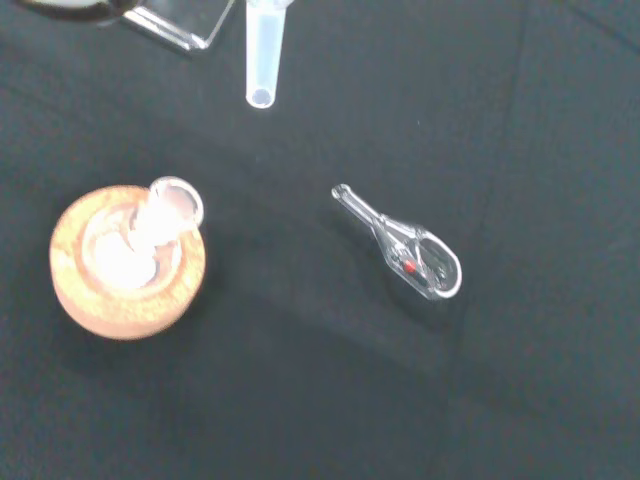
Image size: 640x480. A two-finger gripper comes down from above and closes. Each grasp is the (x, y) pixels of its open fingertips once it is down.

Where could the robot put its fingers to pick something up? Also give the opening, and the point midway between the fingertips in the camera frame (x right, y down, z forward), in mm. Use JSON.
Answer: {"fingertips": [[47, 294], [179, 172]], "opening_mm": 90, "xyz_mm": [-100, -6, 301]}

